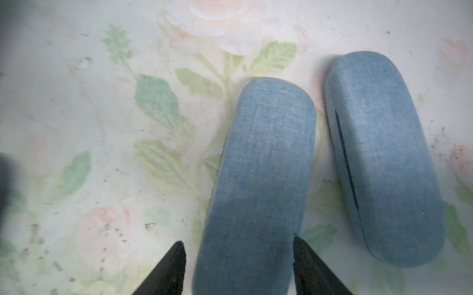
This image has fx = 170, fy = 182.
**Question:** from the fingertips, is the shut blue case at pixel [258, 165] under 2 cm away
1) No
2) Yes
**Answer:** 1) No

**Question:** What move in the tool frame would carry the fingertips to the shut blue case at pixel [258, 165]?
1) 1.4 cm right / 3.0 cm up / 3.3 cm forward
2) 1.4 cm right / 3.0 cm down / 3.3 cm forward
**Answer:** 1) 1.4 cm right / 3.0 cm up / 3.3 cm forward

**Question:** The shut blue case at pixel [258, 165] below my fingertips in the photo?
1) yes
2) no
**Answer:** 2) no

